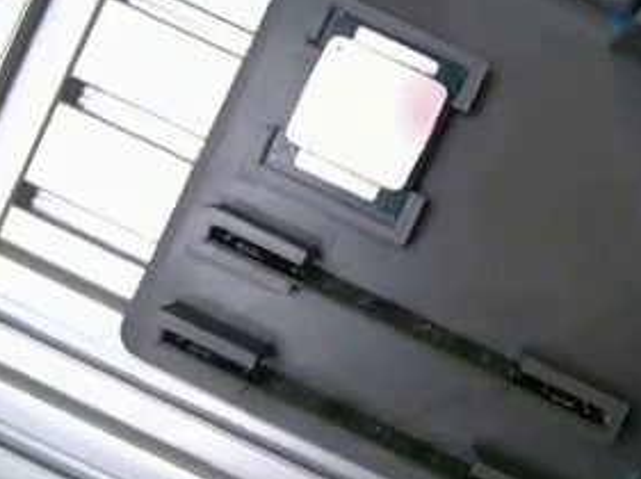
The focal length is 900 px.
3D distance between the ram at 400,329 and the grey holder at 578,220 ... 6.9 centimetres
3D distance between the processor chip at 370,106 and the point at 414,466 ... 11.9 centimetres
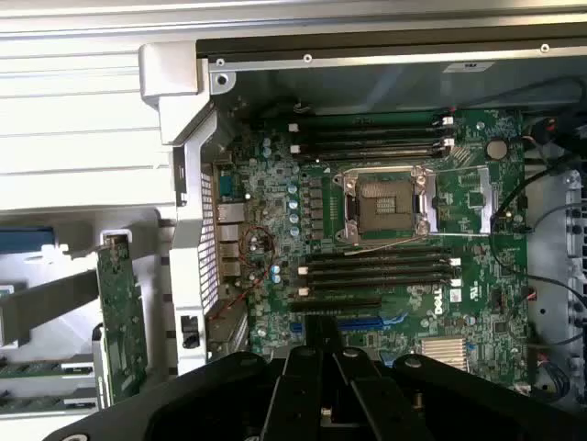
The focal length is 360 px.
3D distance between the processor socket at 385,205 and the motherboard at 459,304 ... 12.6 centimetres
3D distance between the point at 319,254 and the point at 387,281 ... 7.3 centimetres
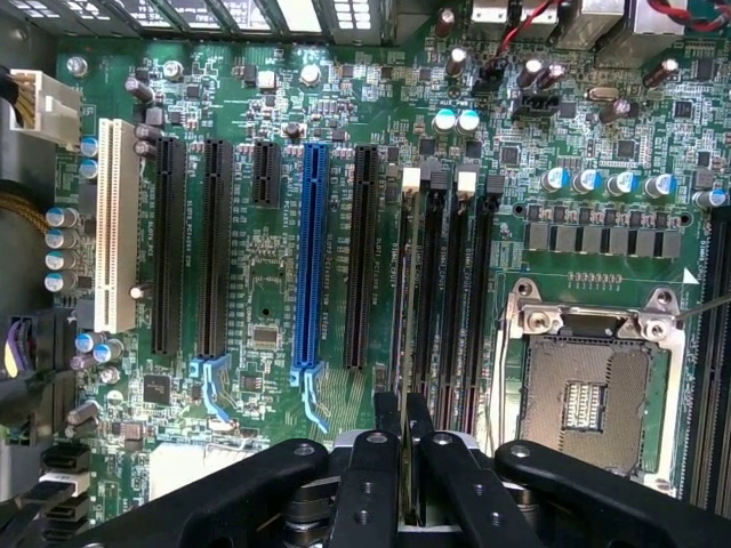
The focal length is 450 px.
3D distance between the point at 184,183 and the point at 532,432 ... 18.0 centimetres
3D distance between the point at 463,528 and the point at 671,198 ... 16.7 centimetres
